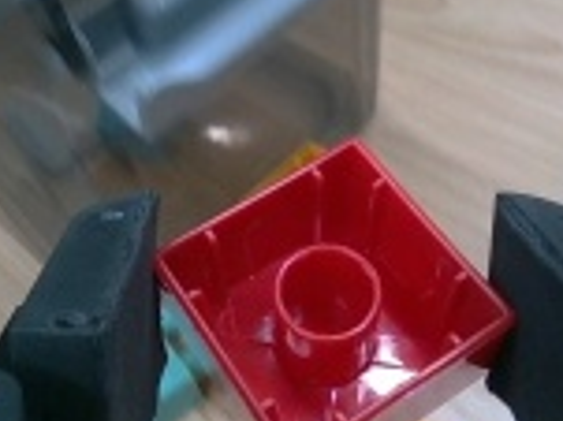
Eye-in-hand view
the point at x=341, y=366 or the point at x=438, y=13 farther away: the point at x=438, y=13
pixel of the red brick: x=329, y=311
